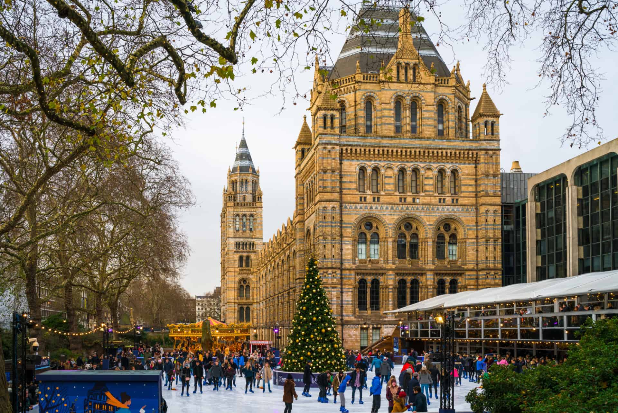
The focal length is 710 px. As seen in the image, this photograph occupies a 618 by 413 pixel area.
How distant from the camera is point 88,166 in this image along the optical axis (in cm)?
2448

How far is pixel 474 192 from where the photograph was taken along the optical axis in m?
56.8

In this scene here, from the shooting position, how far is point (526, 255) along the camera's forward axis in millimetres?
50688

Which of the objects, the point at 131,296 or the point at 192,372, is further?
the point at 131,296

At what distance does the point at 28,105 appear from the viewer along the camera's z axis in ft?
53.1

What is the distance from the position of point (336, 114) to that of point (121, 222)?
2460 centimetres

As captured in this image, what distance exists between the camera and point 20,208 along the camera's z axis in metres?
19.1

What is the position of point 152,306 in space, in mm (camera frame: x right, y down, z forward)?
(-17579, 11179, 79688)

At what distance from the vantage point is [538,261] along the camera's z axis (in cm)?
4750

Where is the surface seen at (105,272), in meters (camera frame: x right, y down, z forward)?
(-12.09, 3.94, 42.25)

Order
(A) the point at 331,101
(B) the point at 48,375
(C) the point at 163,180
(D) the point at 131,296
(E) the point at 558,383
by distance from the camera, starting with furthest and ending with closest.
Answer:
1. (D) the point at 131,296
2. (A) the point at 331,101
3. (C) the point at 163,180
4. (B) the point at 48,375
5. (E) the point at 558,383

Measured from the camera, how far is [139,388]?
16547 mm

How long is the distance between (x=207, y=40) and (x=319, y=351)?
2375 cm

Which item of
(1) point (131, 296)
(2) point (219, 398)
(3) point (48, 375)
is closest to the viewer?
(3) point (48, 375)

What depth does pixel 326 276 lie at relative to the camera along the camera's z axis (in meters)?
53.6

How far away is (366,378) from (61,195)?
1685 cm

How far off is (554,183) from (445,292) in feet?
46.7

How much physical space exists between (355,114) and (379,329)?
675 inches

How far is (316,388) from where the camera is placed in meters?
32.2

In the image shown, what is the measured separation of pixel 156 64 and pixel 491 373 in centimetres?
986

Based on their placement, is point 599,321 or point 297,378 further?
point 297,378

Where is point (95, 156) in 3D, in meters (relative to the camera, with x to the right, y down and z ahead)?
(-5.69, -1.34, 18.92)

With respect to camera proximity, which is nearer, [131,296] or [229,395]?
[229,395]
